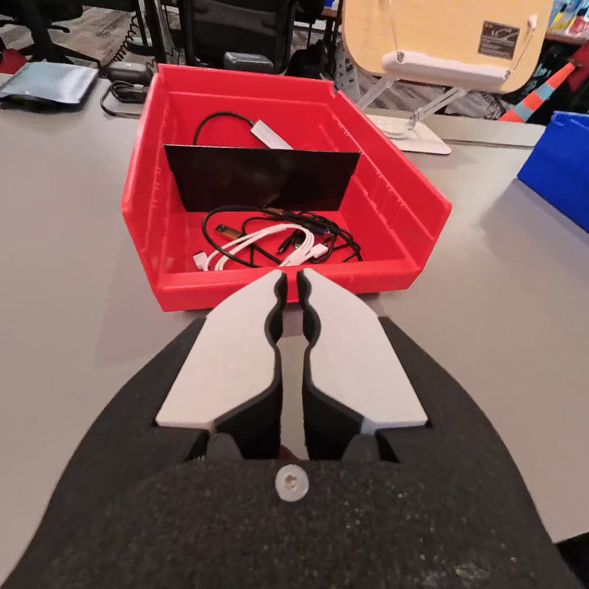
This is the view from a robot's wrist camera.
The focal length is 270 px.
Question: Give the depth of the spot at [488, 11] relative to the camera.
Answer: about 39.7 cm

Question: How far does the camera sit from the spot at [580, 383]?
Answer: about 23.6 cm

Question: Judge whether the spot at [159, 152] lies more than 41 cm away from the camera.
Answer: no

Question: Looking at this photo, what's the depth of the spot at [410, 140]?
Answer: about 54.0 cm

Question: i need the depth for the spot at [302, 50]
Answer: about 188.9 cm

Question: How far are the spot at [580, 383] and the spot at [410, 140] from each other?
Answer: about 49.0 cm

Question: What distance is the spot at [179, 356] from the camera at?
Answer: about 8.0 cm

